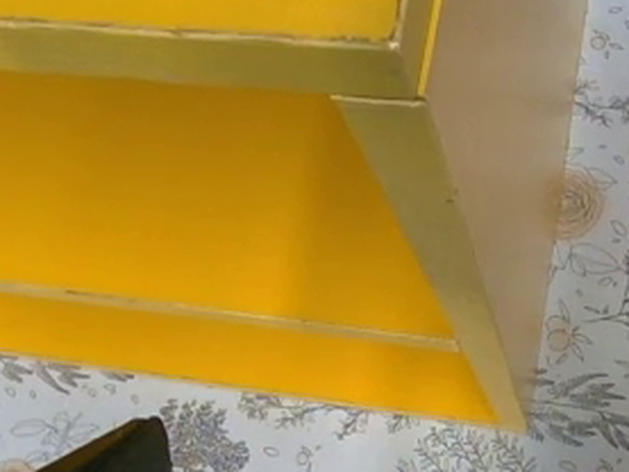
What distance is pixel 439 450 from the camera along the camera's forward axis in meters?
0.42

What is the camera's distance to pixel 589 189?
44.7cm

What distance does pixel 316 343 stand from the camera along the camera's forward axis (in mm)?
448

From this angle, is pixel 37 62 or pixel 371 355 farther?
pixel 371 355

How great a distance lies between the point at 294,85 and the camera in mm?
112

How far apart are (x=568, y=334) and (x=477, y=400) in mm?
57

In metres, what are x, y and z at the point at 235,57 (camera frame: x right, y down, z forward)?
(-0.009, -0.021, 0.110)

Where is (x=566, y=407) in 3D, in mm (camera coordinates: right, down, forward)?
(122, 83, 414)

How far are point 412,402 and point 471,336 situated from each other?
0.652 feet

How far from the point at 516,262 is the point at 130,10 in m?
0.17

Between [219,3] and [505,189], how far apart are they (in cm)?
10.7

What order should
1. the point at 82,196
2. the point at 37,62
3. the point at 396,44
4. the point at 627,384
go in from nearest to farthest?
the point at 396,44 < the point at 37,62 < the point at 82,196 < the point at 627,384

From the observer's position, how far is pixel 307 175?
10.77 inches

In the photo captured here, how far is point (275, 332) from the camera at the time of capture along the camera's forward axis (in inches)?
17.94

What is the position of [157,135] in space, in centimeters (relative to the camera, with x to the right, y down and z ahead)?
(-4.8, -3.1, 29.3)

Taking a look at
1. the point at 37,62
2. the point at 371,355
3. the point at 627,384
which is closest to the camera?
the point at 37,62

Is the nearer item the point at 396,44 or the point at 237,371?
the point at 396,44

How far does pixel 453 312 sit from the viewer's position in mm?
212

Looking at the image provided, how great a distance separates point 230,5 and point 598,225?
0.37 m

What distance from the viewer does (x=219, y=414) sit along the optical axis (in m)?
0.46

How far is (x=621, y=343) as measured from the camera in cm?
41.7

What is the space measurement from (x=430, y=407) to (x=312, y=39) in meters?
0.34

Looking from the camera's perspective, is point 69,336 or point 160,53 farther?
point 69,336
